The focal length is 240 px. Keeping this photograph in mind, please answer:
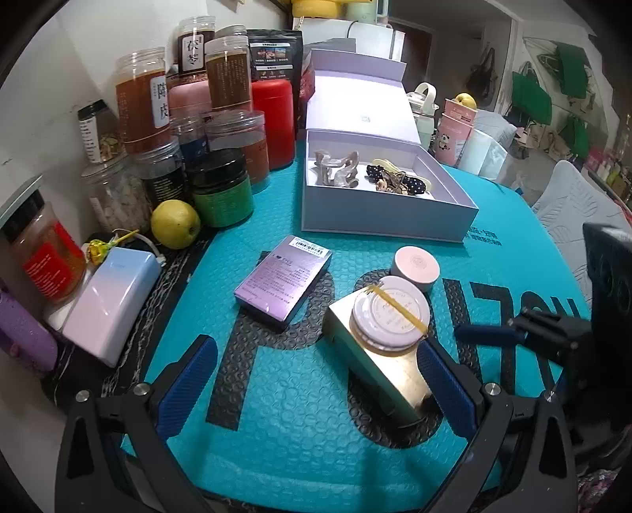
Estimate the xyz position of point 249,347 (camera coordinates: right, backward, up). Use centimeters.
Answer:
(-5.1, -17.6, -6.2)

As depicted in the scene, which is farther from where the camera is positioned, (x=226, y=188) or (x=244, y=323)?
(x=226, y=188)

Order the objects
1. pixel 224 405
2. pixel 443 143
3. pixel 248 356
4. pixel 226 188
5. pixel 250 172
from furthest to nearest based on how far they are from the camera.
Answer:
pixel 443 143, pixel 250 172, pixel 226 188, pixel 248 356, pixel 224 405

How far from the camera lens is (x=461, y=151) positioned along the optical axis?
0.48 m

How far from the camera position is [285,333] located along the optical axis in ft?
0.61

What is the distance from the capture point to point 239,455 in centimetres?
11.8

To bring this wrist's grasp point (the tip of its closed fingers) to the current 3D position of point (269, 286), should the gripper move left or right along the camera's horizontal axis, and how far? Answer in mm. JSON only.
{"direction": "left", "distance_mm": 37}

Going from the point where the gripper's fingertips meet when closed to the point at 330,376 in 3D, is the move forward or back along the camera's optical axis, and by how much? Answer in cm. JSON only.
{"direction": "forward", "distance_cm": 3.5}

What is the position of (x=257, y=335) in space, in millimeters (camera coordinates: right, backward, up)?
(-45, -184, -54)

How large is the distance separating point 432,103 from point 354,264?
1.474 ft

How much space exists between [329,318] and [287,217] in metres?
0.16

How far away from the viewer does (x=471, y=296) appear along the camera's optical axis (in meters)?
0.23

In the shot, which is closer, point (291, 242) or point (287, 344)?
point (287, 344)

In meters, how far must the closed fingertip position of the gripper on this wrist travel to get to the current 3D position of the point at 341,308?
0.04

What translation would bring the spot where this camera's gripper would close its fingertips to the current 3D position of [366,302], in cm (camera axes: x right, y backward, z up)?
(3.4, -2.3, 1.2)

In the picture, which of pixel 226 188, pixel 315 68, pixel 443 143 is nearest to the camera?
pixel 226 188

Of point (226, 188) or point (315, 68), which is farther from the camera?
point (315, 68)

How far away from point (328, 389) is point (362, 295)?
72 millimetres

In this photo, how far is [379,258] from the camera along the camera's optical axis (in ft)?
0.84

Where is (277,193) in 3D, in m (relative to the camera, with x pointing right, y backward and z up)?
(-0.053, -0.329, 0.105)

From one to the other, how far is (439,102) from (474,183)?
2.97 metres

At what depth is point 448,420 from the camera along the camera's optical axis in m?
0.07

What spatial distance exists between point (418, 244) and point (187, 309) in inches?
10.40

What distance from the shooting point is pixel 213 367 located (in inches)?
4.03

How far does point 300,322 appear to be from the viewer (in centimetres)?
19.7

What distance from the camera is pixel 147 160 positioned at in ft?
0.66

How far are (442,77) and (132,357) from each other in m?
3.67
